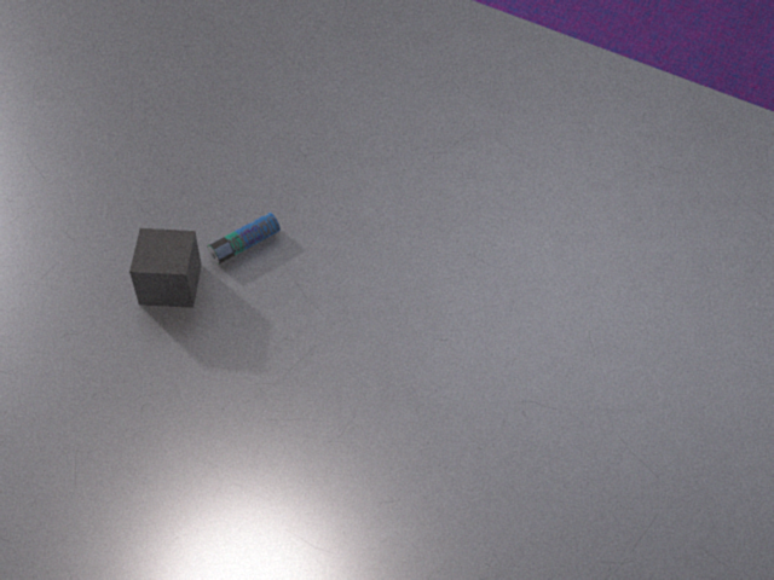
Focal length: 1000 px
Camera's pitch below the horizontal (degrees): 54°
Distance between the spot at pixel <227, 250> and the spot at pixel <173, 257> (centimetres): 6.5 cm
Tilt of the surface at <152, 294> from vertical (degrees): 0°
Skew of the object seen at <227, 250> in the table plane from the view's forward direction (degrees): 50°
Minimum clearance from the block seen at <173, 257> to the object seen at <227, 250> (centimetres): 1.1 cm
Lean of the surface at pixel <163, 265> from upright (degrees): 90°
